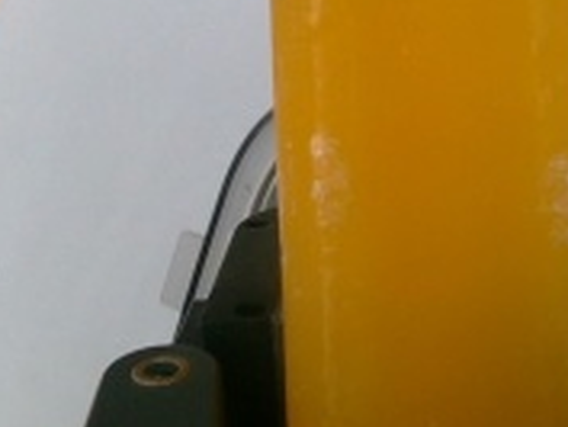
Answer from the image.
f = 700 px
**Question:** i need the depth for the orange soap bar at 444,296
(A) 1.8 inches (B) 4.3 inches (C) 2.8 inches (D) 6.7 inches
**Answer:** C

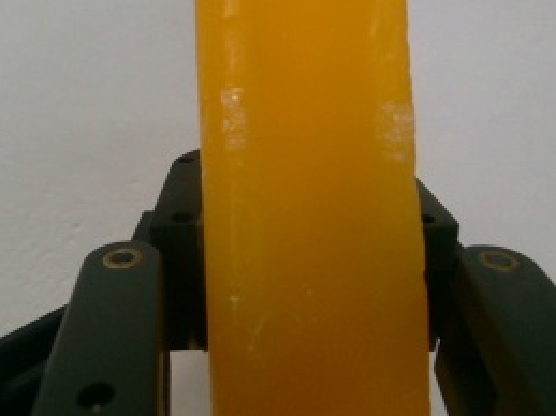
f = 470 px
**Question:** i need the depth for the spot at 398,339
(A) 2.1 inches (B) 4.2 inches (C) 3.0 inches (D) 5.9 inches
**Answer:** C

